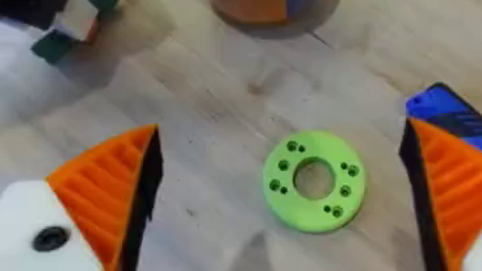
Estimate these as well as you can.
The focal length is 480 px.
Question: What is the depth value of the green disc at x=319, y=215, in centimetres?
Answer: 40.8 cm.

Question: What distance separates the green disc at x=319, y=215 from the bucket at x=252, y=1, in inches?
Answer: 7.7 in.

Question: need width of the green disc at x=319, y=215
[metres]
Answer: 0.088 m.

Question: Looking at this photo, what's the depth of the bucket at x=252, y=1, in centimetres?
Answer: 43.2 cm.

